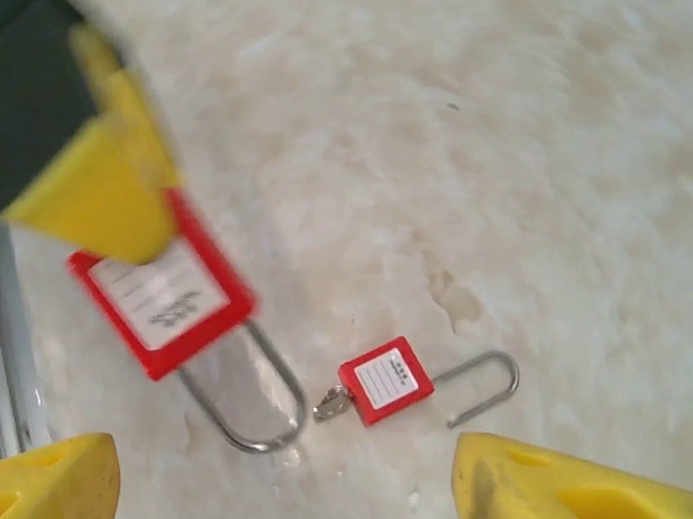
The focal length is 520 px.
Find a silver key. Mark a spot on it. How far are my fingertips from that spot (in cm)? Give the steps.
Where the fingertips would meet: at (286, 459), depth ~ 9.3 cm
Silver key: at (331, 403), depth ~ 32.0 cm
Forward = object depth - fingertip depth = 32.0 - 9.3 = 22.7 cm
Right of the fingertips ~ 3.0 cm
Down from the fingertips ~ 5.0 cm
Total distance = sqrt(forward**2 + right**2 + down**2) = sqrt(22.7**2 + 3.0**2 + 5.0**2) = 23.4 cm
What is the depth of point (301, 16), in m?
0.455
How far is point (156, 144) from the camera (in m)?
0.169
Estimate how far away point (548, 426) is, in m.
0.311
